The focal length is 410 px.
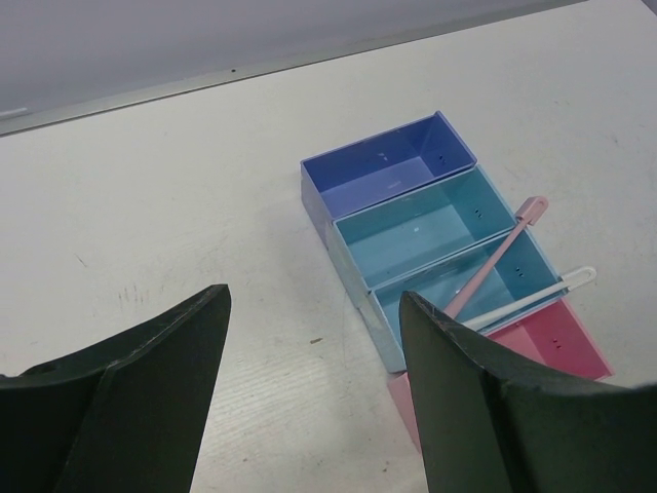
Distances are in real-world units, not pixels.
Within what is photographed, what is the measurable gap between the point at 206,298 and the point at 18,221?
425 millimetres

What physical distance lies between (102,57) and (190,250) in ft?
0.902

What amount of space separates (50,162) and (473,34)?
23.62 inches

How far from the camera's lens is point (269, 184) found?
1.542 feet

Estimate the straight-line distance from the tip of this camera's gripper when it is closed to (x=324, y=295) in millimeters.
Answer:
275

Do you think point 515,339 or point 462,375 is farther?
point 515,339

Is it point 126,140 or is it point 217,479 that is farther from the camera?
point 126,140

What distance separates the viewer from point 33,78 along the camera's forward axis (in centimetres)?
48.0

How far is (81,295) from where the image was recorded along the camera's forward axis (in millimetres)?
404

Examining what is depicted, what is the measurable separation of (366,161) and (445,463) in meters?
0.395

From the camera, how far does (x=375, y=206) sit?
390mm

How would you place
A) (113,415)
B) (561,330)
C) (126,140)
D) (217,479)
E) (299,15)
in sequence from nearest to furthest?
1. (113,415)
2. (217,479)
3. (561,330)
4. (126,140)
5. (299,15)

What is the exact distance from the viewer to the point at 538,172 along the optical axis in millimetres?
507

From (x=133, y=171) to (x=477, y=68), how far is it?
0.482 m

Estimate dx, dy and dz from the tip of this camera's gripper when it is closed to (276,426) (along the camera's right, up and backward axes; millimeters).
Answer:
(-41, -145, -221)

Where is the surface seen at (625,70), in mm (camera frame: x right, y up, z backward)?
(446, 269, -594)

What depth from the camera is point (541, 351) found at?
409 mm

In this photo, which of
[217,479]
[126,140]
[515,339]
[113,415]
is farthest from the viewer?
[126,140]

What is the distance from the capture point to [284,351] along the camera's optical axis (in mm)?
398

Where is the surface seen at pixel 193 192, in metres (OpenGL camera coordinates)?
(-0.151, 0.067, -0.459)

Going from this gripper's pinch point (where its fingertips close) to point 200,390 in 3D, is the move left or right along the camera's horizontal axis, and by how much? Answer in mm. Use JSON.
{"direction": "left", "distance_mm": 32}

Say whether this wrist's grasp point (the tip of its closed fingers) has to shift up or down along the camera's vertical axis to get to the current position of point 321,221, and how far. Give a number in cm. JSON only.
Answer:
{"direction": "up", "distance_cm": 4.7}

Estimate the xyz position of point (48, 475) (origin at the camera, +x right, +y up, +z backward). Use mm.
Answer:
(-42, -34, -60)

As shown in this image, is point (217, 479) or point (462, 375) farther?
point (217, 479)

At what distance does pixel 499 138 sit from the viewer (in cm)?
52.4

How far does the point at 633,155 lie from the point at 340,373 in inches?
19.11

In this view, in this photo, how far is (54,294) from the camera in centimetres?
40.2
